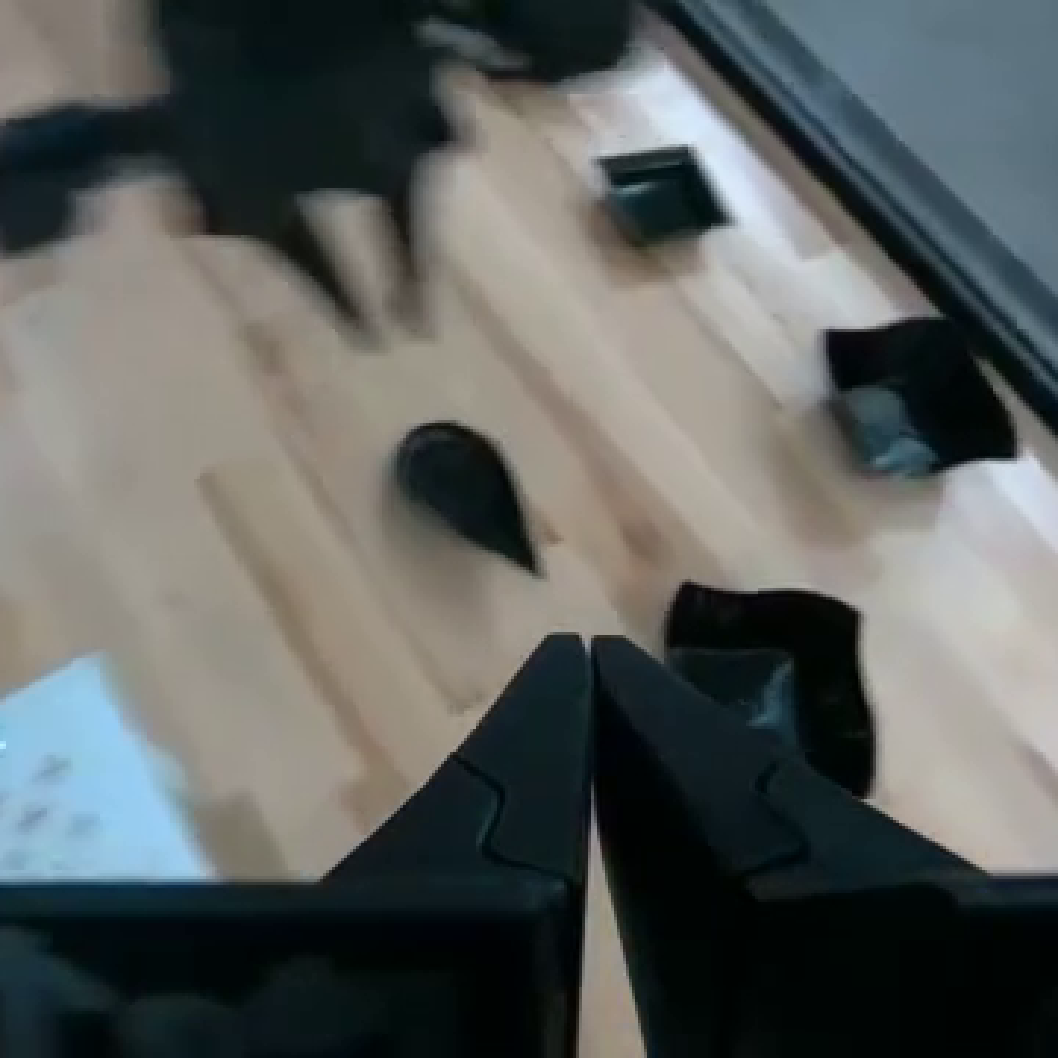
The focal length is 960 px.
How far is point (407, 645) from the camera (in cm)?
41.5
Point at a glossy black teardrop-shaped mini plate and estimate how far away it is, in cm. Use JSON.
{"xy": [454, 480], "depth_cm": 44.6}
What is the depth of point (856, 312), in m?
0.536
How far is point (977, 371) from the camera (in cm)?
48.5
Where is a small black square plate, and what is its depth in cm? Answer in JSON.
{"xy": [662, 207], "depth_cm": 53.7}
